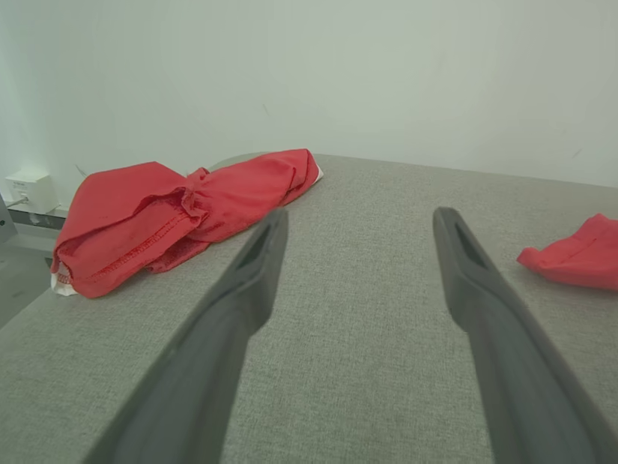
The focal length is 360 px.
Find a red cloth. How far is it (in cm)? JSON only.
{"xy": [147, 217], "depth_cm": 29.3}
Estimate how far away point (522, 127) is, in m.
0.640
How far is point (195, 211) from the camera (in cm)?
31.7
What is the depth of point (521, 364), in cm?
6.4
